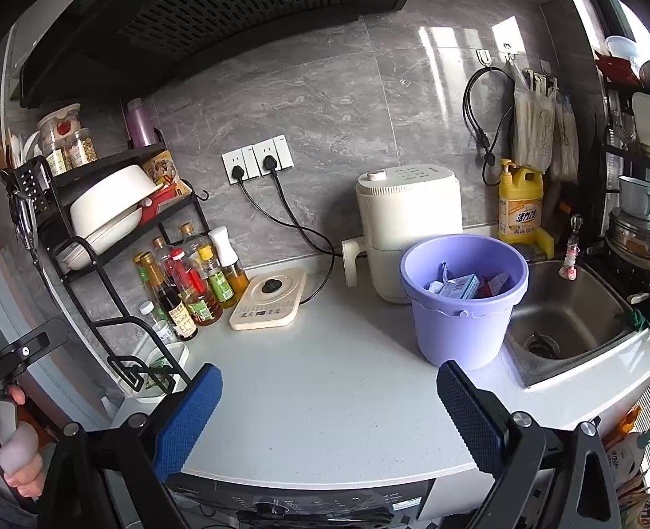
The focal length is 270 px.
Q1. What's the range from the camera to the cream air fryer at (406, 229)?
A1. The camera is 18.6 in from the cream air fryer at (406, 229).

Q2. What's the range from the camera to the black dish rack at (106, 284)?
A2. The camera is 13.7 in from the black dish rack at (106, 284).

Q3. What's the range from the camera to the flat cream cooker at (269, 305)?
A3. The camera is 25.1 in from the flat cream cooker at (269, 305).

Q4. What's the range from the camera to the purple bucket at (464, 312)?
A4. The camera is 11.2 in from the purple bucket at (464, 312).

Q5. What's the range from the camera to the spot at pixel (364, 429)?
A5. The camera is 13.3 in from the spot at pixel (364, 429).

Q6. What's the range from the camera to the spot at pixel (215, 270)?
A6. The camera is 27.2 in from the spot at pixel (215, 270).

